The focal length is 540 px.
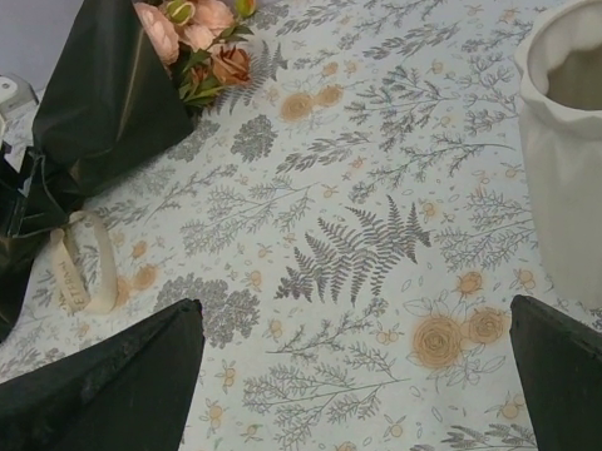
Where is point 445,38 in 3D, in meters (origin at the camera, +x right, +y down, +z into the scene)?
(0.152, -0.196, 0.559)

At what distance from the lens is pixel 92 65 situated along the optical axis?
2.029ft

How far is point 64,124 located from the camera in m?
0.645

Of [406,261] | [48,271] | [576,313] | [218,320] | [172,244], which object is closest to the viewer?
[576,313]

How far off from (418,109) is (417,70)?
4.9 centimetres

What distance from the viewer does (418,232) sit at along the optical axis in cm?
48.0

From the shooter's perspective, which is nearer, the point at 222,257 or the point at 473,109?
the point at 473,109

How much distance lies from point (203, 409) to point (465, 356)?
0.246m

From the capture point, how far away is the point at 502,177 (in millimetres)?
465

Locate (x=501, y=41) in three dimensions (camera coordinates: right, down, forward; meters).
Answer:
(0.199, -0.183, 0.526)

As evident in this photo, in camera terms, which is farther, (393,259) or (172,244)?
(172,244)

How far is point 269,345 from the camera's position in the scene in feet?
1.650

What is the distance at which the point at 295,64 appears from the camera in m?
0.645

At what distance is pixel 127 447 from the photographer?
4.07 inches

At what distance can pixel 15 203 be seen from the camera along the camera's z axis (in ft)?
2.013

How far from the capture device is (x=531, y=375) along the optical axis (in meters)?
0.126

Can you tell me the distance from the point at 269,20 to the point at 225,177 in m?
0.226

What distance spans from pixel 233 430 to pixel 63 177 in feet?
1.185

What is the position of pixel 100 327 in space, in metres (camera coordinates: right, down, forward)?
(-0.215, 0.111, 0.609)

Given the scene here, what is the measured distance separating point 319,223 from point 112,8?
0.321 meters

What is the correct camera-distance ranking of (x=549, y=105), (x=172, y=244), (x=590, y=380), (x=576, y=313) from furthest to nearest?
(x=172, y=244) > (x=576, y=313) > (x=549, y=105) > (x=590, y=380)

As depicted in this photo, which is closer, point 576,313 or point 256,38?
point 576,313

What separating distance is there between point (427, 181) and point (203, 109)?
0.316 m
